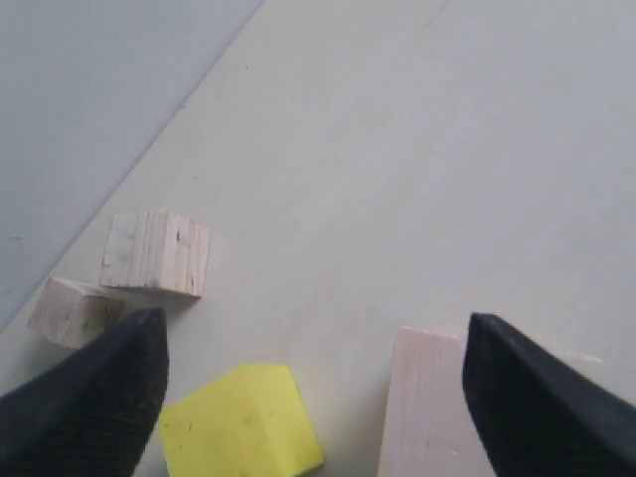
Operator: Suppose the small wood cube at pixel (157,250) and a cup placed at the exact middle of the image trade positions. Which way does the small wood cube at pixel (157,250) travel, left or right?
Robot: right
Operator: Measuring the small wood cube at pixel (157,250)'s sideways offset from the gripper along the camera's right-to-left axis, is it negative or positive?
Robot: positive
